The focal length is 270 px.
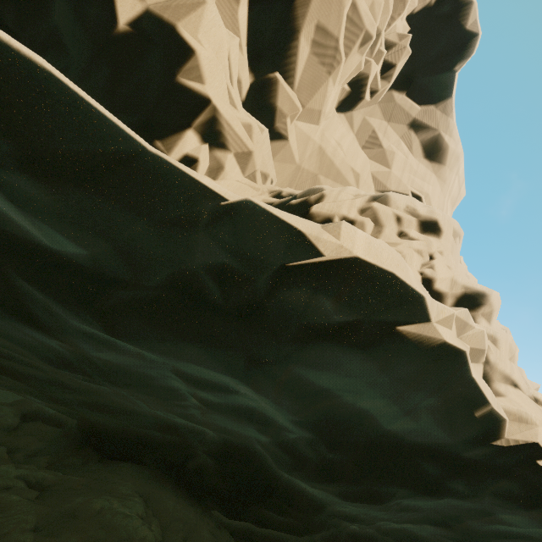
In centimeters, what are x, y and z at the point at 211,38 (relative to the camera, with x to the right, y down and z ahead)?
(-181, -706, 823)

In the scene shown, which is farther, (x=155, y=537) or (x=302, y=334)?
(x=155, y=537)

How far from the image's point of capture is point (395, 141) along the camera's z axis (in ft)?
64.0

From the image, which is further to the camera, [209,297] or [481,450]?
[481,450]

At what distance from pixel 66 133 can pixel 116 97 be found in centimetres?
776

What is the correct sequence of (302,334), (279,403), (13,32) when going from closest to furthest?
(302,334) < (279,403) < (13,32)

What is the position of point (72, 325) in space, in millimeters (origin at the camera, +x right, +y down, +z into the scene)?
(-2712, 746, 3701)

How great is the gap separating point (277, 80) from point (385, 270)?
12858mm

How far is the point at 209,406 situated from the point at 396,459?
4122mm

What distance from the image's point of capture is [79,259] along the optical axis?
11.1 feet

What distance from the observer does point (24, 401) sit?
37.9 ft

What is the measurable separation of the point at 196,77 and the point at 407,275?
8196 millimetres

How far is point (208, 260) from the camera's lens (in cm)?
324

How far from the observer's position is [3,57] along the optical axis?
1731 millimetres

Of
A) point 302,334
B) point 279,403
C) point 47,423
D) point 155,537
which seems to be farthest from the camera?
point 47,423

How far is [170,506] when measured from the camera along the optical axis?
7746mm

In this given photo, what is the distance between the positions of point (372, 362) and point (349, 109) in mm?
18567

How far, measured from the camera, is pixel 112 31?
25.1ft

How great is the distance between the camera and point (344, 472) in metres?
5.84

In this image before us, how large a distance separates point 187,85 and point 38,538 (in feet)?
35.3

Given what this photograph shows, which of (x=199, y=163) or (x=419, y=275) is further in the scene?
(x=199, y=163)

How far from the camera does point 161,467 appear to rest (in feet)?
31.9

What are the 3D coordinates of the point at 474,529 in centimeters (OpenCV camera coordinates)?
(512, 650, 681)
